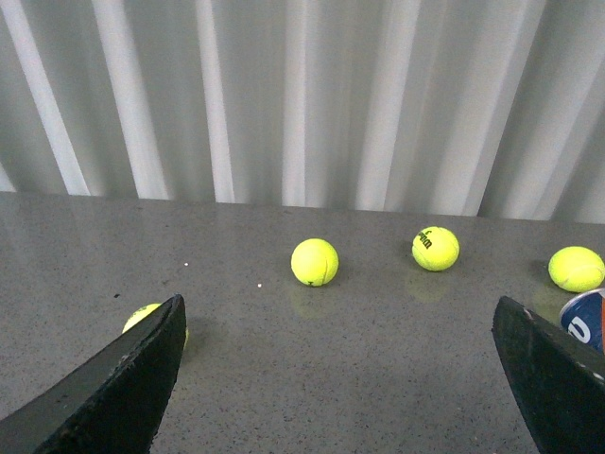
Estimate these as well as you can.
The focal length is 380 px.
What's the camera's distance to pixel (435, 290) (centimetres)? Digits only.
55.1
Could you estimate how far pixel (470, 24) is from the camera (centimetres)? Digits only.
58.9
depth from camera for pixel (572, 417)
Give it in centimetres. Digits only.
7.4
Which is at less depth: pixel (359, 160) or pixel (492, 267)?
pixel (492, 267)
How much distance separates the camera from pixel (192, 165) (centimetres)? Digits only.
74.2
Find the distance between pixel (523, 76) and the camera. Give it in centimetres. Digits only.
64.0
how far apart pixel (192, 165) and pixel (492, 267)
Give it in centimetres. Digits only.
57.4
